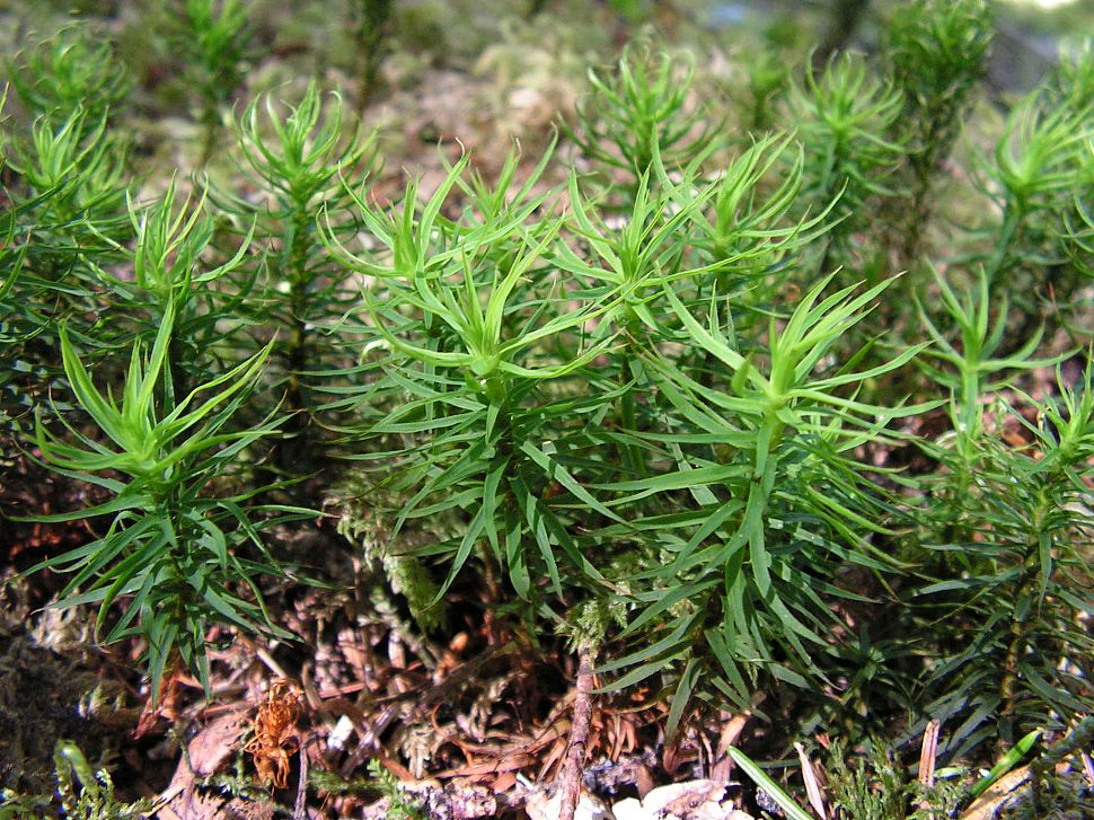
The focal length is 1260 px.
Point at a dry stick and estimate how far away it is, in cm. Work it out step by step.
Location: (928, 754)
Edges: (925, 785), (933, 721)
Size in the image = √((933 − 925)² + (785 − 721)²) = 64 px
Physical size ≈ 1.0 cm
Distance = focal length × physical size / size in the image = 1260 × 1.0 / 64 = 19.7 cm
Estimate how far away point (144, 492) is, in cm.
17.5
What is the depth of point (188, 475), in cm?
17.7
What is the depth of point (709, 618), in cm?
19.1
